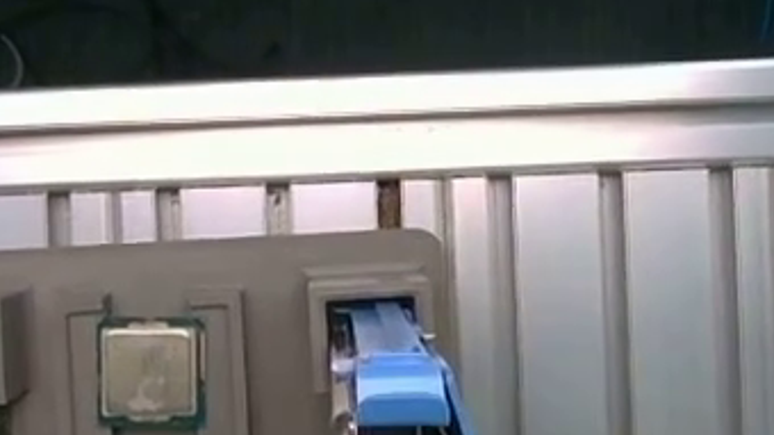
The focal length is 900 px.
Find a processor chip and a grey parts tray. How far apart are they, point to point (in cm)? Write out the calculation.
Processor chip: at (149, 354), depth ≈ 30.3 cm
Grey parts tray: at (87, 399), depth ≈ 30.6 cm
Gap in the image plane ≈ 2.7 cm
Depth gap = 30.6 - 30.3 = 0.3 cm
Straight-line distance = √(gap in the image plane² + depth gap²) = √(2.7² + 0.3²) = 2.7 cm
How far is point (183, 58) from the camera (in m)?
1.144
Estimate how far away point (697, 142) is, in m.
0.321
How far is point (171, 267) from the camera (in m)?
0.315
